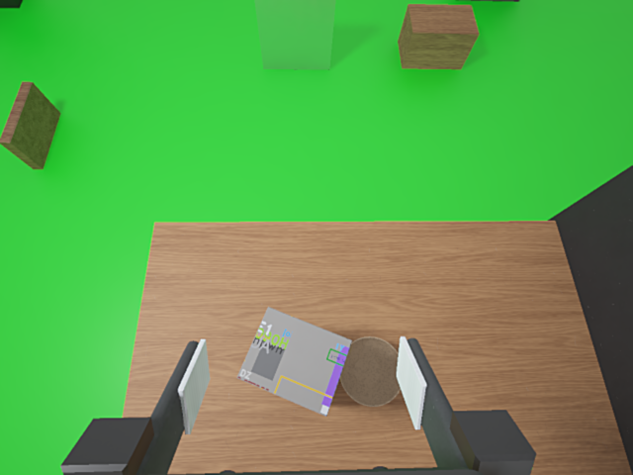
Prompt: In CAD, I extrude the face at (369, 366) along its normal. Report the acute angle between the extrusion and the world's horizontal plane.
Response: About 90°

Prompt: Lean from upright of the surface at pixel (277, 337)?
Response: About 90°

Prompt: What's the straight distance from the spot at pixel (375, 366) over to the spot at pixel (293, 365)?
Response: About 25 centimetres

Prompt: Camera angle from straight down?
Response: About 22°

